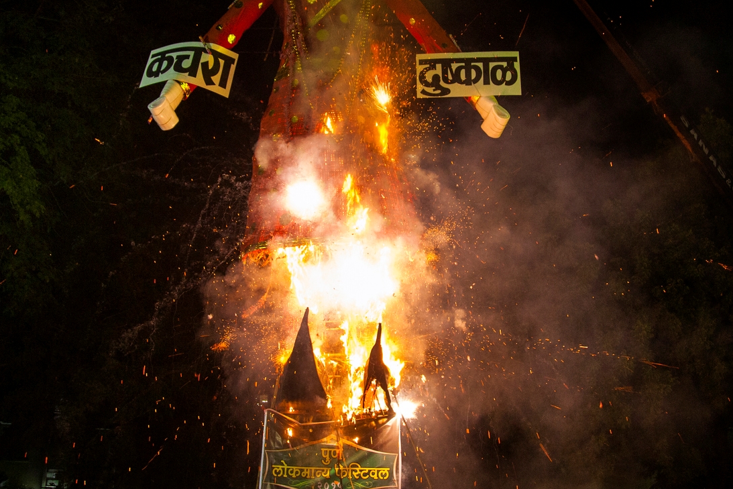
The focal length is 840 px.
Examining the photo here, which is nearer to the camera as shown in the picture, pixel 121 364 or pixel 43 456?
pixel 121 364

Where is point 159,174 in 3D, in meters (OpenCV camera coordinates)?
(-4.36, -1.49, 17.62)

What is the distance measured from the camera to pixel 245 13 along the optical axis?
411 inches

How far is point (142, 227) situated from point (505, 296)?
7.57m

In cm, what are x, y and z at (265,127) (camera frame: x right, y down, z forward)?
(-122, -142, 1007)

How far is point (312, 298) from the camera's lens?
10.3 m

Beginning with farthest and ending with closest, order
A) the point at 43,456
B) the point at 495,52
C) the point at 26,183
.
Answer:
1. the point at 43,456
2. the point at 26,183
3. the point at 495,52

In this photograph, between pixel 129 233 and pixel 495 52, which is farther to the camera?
pixel 129 233

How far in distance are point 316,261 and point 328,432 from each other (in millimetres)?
1991

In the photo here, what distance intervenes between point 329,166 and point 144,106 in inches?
322

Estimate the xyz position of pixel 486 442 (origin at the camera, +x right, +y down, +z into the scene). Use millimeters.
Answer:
(2718, 4457, 19683)

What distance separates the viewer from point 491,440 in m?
19.6

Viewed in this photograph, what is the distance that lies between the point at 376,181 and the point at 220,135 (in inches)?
357

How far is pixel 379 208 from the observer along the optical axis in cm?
990

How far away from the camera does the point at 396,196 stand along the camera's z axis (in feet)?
32.9

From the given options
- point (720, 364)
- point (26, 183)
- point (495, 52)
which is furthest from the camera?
point (720, 364)

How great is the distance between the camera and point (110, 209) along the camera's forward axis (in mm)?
16916

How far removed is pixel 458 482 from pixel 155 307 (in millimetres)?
7757

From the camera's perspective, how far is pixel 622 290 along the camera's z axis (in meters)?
16.7

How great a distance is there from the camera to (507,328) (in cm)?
1733

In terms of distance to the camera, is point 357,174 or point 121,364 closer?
point 357,174

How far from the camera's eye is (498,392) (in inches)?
696

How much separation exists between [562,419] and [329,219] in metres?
9.46
